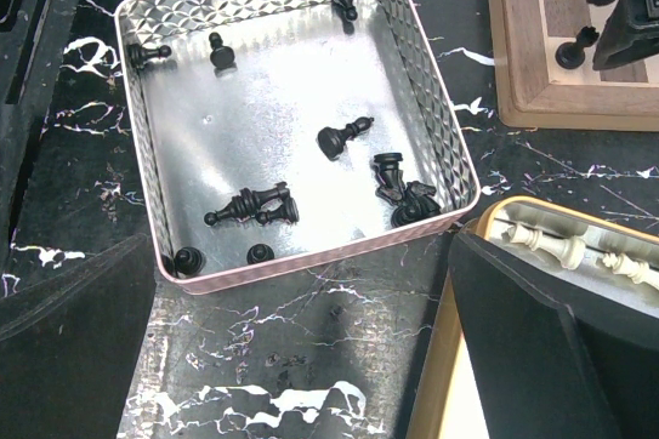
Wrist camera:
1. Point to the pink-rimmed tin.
(293, 262)
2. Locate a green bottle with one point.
can't see any green bottle
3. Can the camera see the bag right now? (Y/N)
N
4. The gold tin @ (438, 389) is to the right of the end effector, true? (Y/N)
Y
